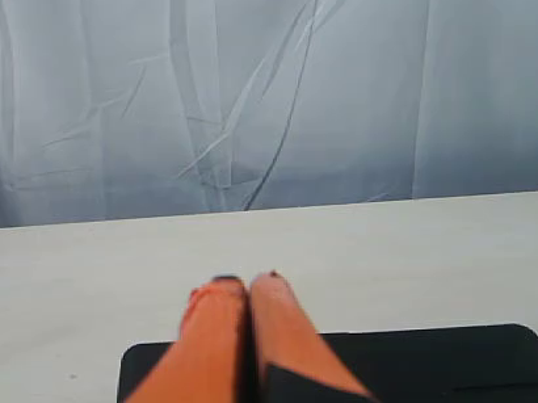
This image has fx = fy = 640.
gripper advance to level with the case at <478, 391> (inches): 8
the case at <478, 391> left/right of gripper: right
